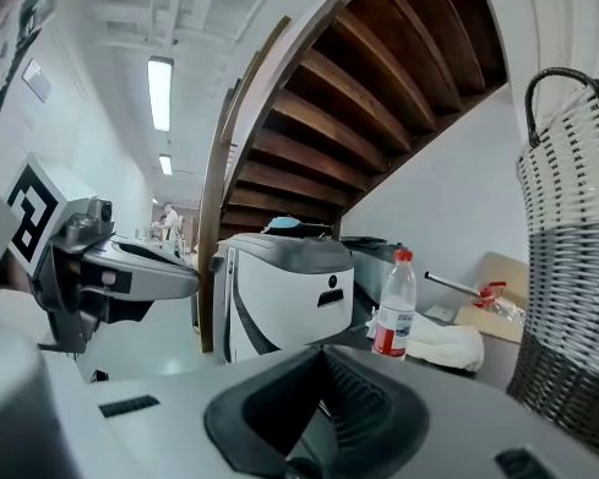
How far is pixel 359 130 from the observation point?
1.253 meters

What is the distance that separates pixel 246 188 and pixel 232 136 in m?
0.455

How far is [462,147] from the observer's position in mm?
1053

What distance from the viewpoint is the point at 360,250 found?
1169 mm

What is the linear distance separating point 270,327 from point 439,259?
136.2 cm

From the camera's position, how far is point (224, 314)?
776 mm

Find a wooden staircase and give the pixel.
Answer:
(355, 82)

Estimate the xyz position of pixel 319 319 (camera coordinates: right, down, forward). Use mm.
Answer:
(72, 307, 668)

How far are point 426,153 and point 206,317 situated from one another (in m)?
2.327

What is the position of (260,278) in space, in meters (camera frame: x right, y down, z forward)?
(-0.137, 0.134, 0.630)

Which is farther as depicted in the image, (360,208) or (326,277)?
(360,208)

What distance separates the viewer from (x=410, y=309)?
0.862 ft

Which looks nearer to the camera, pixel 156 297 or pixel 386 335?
pixel 156 297

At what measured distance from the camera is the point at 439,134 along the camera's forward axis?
1175mm

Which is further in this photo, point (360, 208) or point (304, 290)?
point (360, 208)

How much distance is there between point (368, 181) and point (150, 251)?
6.142 ft

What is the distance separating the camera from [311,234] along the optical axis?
74.1 cm

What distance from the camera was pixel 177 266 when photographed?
0.165m
